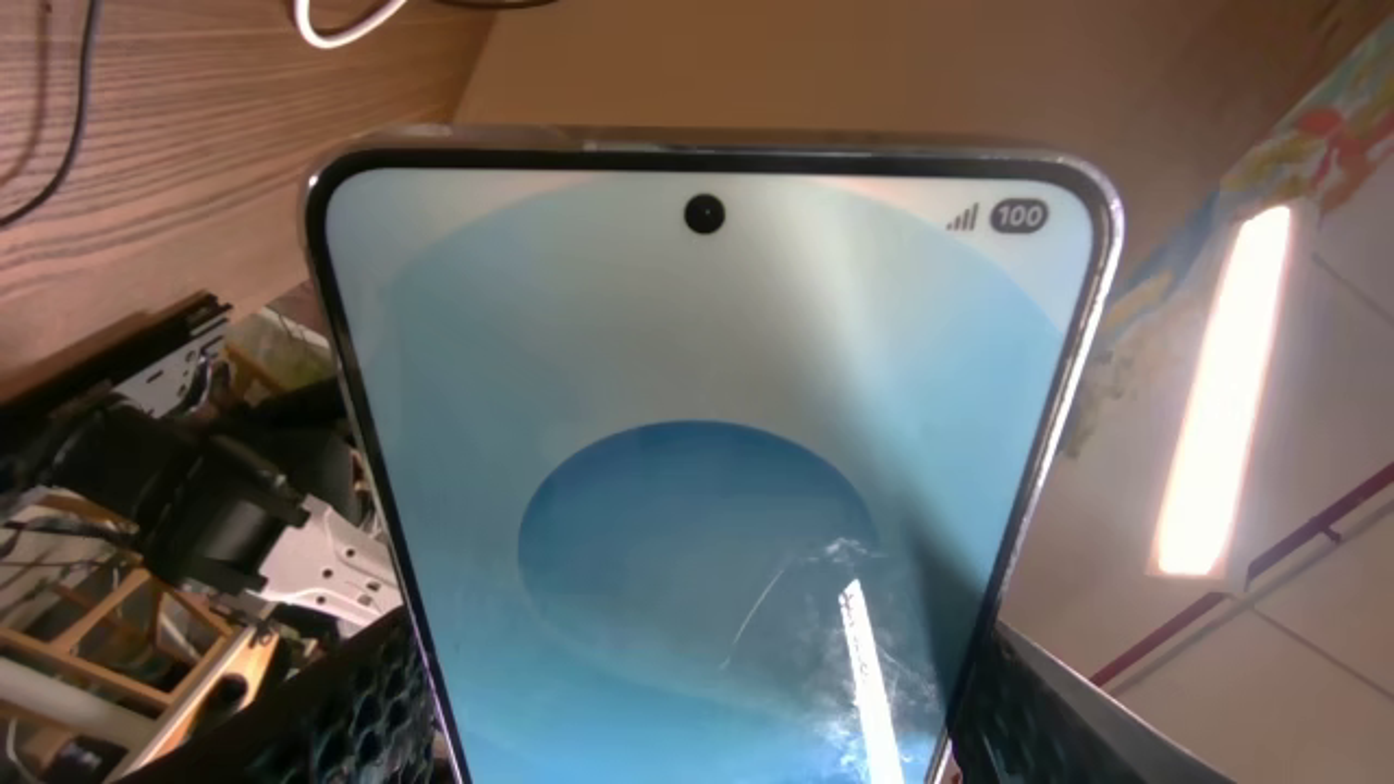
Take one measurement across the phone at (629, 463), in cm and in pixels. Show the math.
Real size ≈ 7.5 cm
Endpoints: (368, 461), (1044, 468)
Apparent size = sqrt((1044 - 368)^2 + (468 - 461)^2) = 676 px
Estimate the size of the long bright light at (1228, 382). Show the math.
Real size ≈ 109.0 cm
Endpoints: (1183, 573), (1269, 211)
Apparent size = sqrt((1269 - 1183)^2 + (573 - 211)^2) = 372 px
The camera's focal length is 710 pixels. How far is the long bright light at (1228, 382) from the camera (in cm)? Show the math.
Distance = focal length * real size / apparent size = 710 * 109.0 / 372 = 208.0 cm
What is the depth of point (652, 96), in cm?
81.2
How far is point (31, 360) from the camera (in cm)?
41.0
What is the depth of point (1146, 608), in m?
2.420
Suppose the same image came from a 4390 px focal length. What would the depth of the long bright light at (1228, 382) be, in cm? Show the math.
Distance = focal length * real size / apparent size = 4390 * 109.0 / 372 = 1286.3 cm
